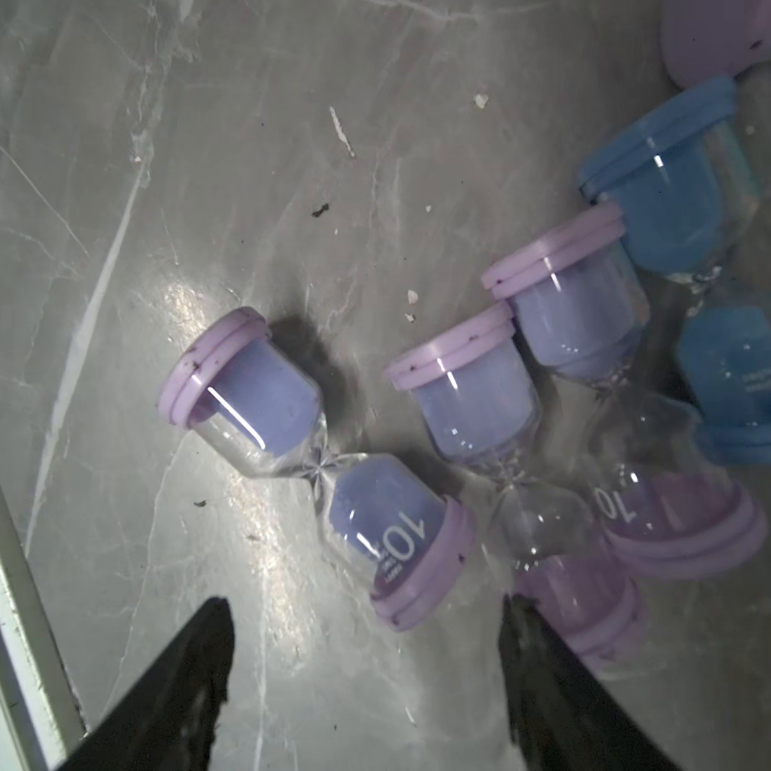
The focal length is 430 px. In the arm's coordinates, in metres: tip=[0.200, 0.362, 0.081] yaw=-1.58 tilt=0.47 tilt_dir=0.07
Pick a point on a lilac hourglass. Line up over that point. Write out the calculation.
Lilac hourglass: at (317, 468)
Where the gripper would land: (365, 559)
Error right in the picture ≈ -0.018 m
Error up in the picture ≈ 0.019 m
Picture right, in the arm's axes = (cos(yaw), sin(yaw)) = (cos(-1.58), sin(-1.58)) = (-0.009, -1.000)
Picture up, in the arm's axes = (-sin(yaw), cos(yaw)) = (1.000, -0.009)
Move = error right × picture right + error up × picture up = -0.018 × (-0.009, -1.000) + 0.019 × (1.000, -0.009) = (0.019, 0.018) m
Goal = tip + move = (0.200, 0.362) + (0.019, 0.018) = (0.219, 0.380) m
Distance to move = √(0.019² + 0.018²) = 0.026 m
Already lined up (within 0.02 m)? 0.026 ≥ 0.02, so no
